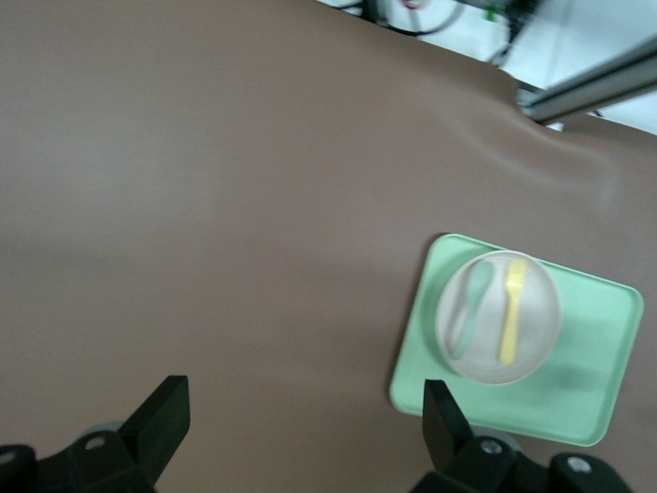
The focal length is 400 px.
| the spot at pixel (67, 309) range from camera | 19.1in |
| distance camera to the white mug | no white mug in view |
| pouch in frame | false |
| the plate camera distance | 23.4in |
